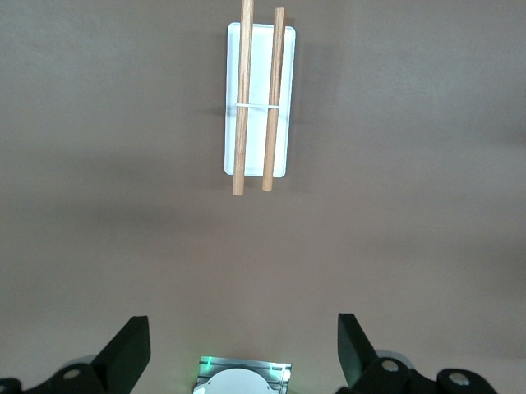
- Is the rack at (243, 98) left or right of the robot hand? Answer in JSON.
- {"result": "left"}
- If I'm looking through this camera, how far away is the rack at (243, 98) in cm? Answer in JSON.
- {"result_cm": 39.6}
